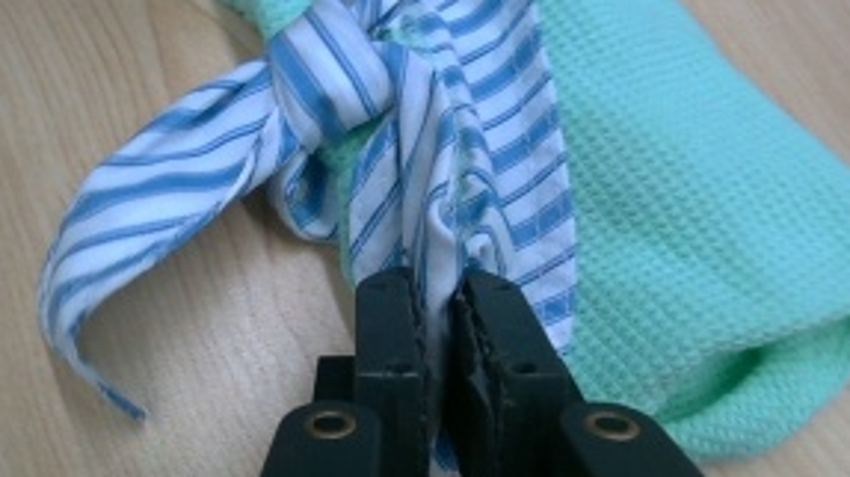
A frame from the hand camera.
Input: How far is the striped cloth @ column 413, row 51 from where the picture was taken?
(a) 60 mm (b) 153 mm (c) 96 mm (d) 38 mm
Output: (c) 96 mm
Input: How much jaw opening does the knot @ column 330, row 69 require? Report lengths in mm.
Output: 18 mm
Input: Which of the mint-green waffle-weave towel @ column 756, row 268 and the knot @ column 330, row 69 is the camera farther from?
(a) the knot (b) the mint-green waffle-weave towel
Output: (b) the mint-green waffle-weave towel
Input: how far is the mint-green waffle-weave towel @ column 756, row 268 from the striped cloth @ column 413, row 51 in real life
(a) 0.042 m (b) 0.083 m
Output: (b) 0.083 m
